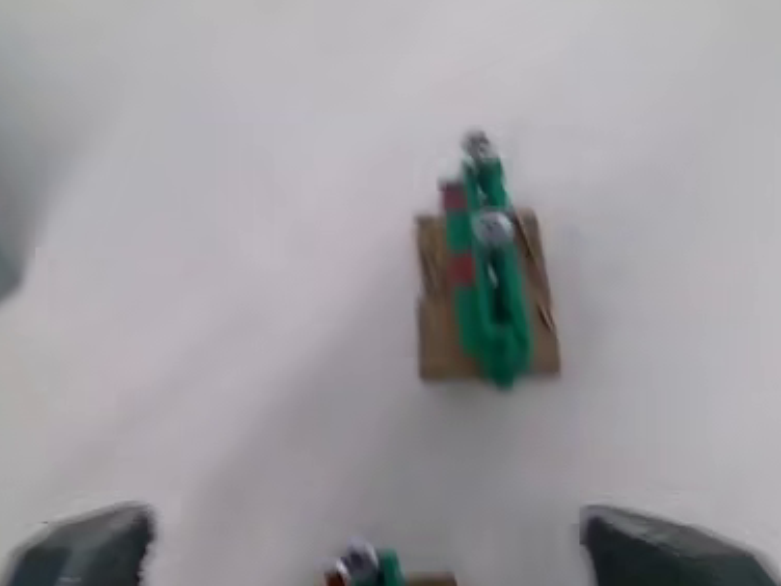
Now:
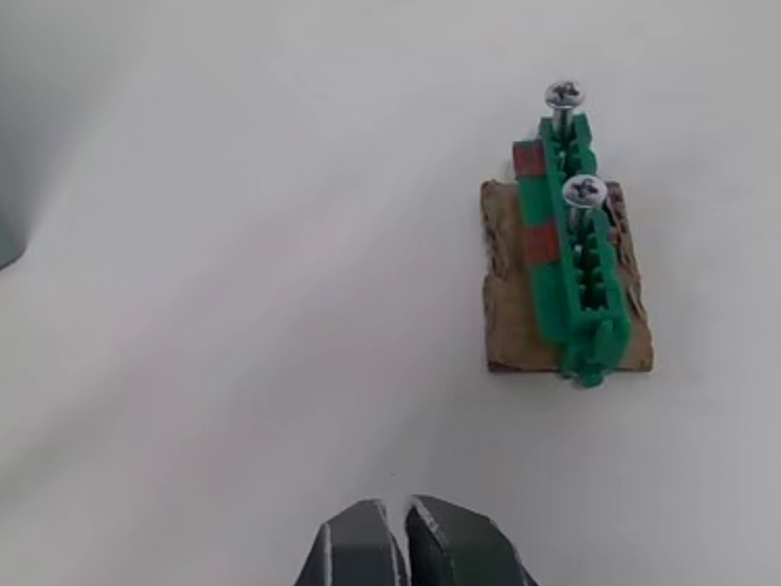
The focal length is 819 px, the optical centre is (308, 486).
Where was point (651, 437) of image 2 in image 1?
[557, 432]
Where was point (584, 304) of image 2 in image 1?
[494, 319]
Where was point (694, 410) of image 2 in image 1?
[595, 408]
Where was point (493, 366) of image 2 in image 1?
[424, 376]
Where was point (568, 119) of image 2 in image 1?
[482, 162]
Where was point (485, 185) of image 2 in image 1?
[419, 219]
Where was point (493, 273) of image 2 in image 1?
[425, 294]
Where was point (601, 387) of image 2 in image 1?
[514, 389]
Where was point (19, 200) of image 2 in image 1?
[16, 240]
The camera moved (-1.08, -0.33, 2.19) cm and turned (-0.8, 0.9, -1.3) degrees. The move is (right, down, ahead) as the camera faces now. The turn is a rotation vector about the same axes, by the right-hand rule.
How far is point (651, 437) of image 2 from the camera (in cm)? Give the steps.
Same point in image 1: (557, 432)
Lens distortion: small
Corrected for the turn = (557, 432) rotated by (0.8, -0.9, 1.3) degrees = (545, 426)
Shift in x = 545 - 651 = -106 px
Pixels from centre = 545 - 308 = 237 px
Depth = (focal length * move right - pixels from centre * move ahead) / shift = (819 * (-1.08) - 237 * 2.19) / (-106) = (-884.52 - 519.03) / (-106) = -1403.55 / (-106) = 13.2 cm
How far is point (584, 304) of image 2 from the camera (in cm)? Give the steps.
Same point in image 1: (494, 319)
Lens distortion: small
Corrected for the turn = (494, 319) rotated by (0.8, -0.9, 1.3) degrees = (485, 312)
Shift in x = 485 - 584 = -99 px
Pixels from centre = 485 - 308 = 177 px
Depth = (focal length * move right - pixels from centre * move ahead) / shift = (819 * (-1.08) - 177 * 2.19) / (-99) = (-884.52 - 387.63) / (-99) = -1272.15 / (-99) = 12.9 cm
